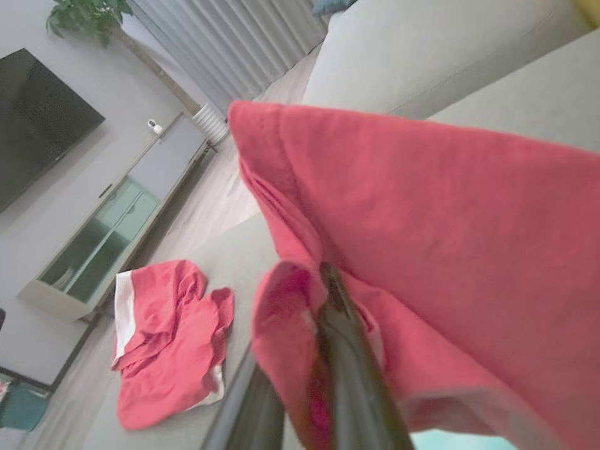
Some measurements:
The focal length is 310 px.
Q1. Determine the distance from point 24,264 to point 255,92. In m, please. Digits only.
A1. 2.95

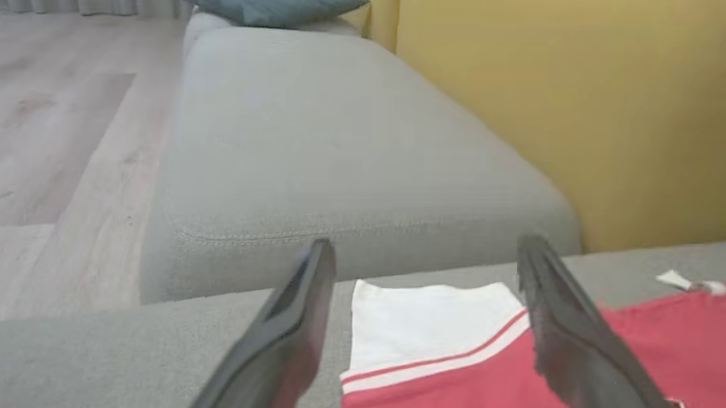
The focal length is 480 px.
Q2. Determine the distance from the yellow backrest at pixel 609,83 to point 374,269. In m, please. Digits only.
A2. 0.42

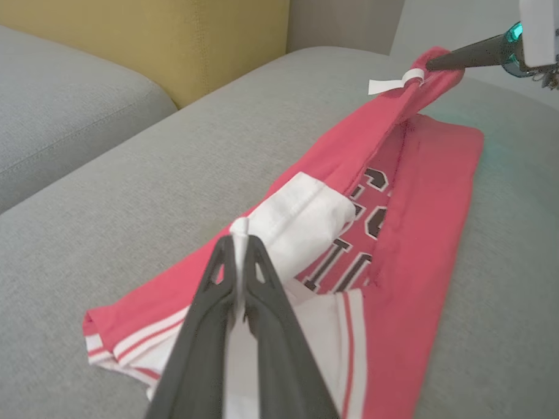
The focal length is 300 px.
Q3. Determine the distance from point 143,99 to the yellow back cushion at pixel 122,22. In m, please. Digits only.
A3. 0.20

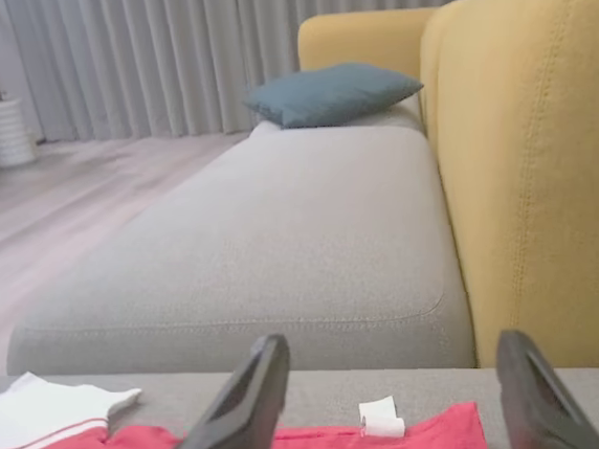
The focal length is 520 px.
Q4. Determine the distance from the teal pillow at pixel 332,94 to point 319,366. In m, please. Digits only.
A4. 1.23

